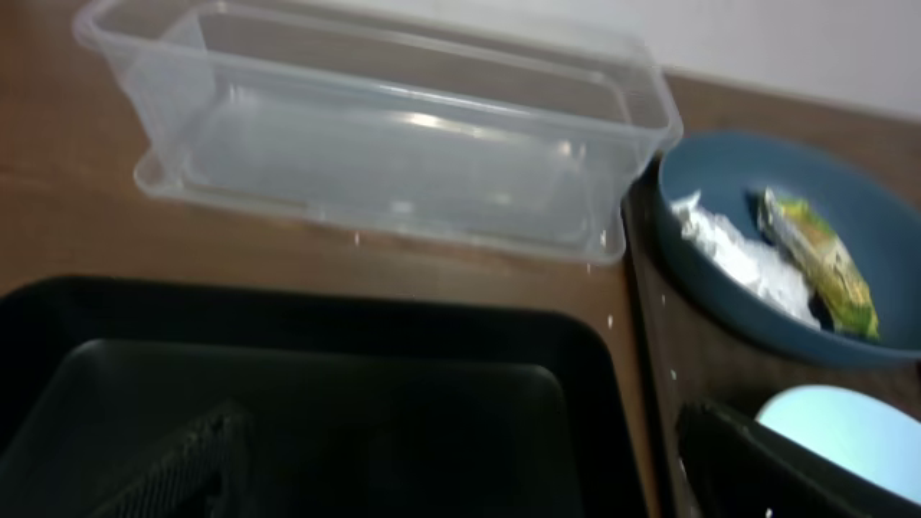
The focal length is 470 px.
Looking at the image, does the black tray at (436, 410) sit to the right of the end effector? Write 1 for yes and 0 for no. 0
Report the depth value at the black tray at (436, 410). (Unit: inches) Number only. 9.3
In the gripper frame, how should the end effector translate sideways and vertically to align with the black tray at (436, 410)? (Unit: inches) left by 0.5, down by 3.9
